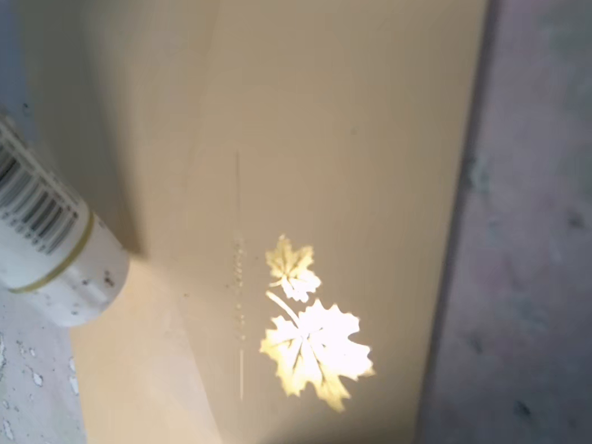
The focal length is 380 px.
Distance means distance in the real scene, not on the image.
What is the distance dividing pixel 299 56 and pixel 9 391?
191 millimetres

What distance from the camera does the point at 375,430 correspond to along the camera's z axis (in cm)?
7.1

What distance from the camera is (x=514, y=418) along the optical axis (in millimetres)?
62

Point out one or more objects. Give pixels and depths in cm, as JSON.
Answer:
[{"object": "gold maple-leaf emblem", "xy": [316, 333], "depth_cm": 7.3}]

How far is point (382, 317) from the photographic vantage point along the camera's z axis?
6.7cm

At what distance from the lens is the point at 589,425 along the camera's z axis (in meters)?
0.057

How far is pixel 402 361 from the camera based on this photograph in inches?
2.63

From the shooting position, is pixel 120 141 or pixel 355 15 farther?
pixel 120 141

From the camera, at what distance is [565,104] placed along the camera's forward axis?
54 mm

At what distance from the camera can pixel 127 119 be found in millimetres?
86

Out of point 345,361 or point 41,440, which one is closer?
point 345,361

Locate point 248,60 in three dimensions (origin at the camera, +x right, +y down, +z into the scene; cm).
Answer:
(-0.9, -2.5, 6.9)

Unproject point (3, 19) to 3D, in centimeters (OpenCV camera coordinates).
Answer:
(-8.1, -5.2, 10.4)

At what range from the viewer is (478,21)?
5.6 cm

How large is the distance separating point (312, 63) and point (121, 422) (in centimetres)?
11.7

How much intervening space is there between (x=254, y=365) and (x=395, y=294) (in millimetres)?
36

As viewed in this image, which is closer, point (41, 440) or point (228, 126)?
point (228, 126)
